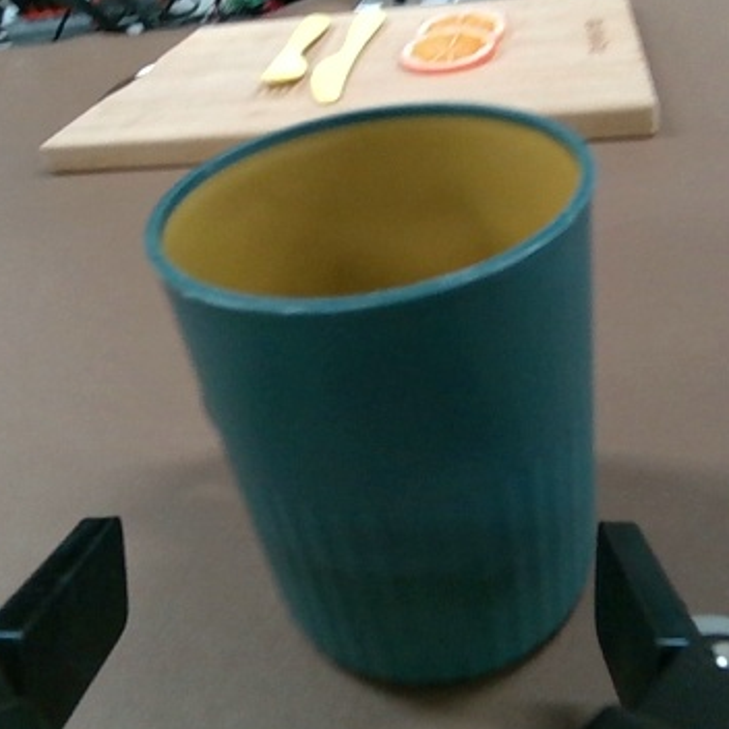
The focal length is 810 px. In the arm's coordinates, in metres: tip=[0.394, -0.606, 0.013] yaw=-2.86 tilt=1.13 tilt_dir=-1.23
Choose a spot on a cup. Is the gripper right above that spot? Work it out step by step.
Cup: pixel (382, 380)
Where the gripper would land: (374, 623)
Offset right in the image ~ 0.014 m
Offset up in the image ~ -0.017 m (measured in the arm's xy plane; from this camera angle, the point appears above the landing spot)
Image right, in the arm's axes = (cos(yaw), sin(yaw)) = (cos(-2.86), sin(-2.86)) = (-0.961, -0.278)
Image up, in the arm's axes = (-sin(yaw), cos(yaw)) = (0.278, -0.961)
Move = offset right * image right + offset up * image up = 0.014 * (-0.961, -0.278) + (-0.017) * (0.278, -0.961) = (-0.018, 0.012) m
Goal = tip + move = (0.394, -0.606) + (-0.018, 0.012) = (0.376, -0.594) m
Distance to move = sqrt((-0.018)**2 + 0.012**2) = 0.022 m
Lined up (within 0.02 m)? 0.022 >= 0.02, so no
